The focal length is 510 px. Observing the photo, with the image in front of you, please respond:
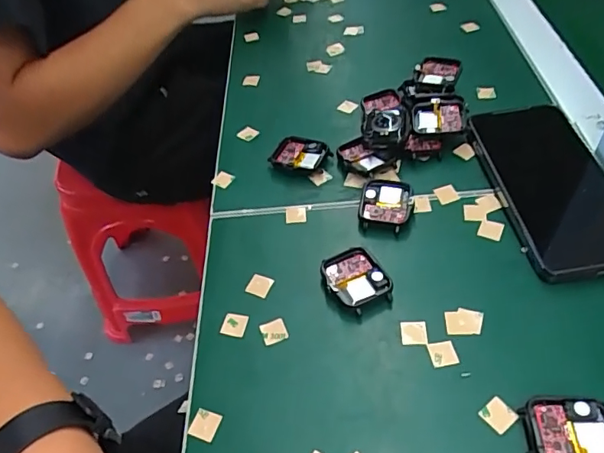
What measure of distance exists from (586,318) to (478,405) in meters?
0.09

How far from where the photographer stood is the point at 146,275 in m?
1.33

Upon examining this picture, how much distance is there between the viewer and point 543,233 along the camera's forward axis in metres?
0.49

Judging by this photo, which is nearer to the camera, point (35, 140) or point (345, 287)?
point (345, 287)

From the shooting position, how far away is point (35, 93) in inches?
20.64

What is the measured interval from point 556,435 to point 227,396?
0.18 metres

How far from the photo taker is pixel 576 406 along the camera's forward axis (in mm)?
268

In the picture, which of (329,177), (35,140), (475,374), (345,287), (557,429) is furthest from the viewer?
(35,140)

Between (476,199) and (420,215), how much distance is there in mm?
46

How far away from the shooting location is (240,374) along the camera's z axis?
0.31 meters

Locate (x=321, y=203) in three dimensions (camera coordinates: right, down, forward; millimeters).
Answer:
(15, -18, 394)

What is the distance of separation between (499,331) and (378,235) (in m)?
0.10

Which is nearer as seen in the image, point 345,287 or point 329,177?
point 345,287

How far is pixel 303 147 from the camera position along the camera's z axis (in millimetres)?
430

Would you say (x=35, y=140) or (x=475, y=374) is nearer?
(x=475, y=374)

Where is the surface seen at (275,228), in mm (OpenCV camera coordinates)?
(-20, 1, 390)

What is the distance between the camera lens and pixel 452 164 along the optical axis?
0.41 metres

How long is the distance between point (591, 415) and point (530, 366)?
0.125 ft

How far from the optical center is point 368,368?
303mm

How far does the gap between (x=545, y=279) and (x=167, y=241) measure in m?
1.06

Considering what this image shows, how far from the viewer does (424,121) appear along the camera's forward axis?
0.42 metres

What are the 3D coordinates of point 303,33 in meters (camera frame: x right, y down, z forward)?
(0.001, -0.218, 0.573)

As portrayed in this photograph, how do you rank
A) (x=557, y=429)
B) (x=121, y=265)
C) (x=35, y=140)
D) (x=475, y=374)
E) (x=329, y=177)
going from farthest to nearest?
(x=121, y=265) → (x=35, y=140) → (x=329, y=177) → (x=475, y=374) → (x=557, y=429)
